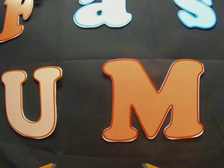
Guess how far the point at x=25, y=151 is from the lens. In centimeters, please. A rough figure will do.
roughly 59 cm
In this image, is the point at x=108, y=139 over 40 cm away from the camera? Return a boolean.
true
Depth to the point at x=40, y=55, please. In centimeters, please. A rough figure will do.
roughly 58 cm
